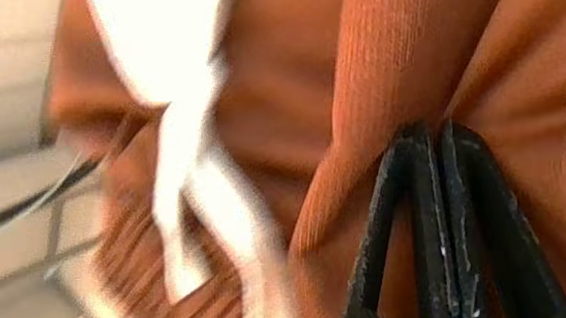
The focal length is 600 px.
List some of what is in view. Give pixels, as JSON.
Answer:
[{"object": "drawstring", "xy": [180, 46]}]

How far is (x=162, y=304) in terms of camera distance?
0.196 meters

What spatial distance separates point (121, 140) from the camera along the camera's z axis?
0.709 ft

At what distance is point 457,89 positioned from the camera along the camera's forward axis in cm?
11.5

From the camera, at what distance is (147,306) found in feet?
0.659
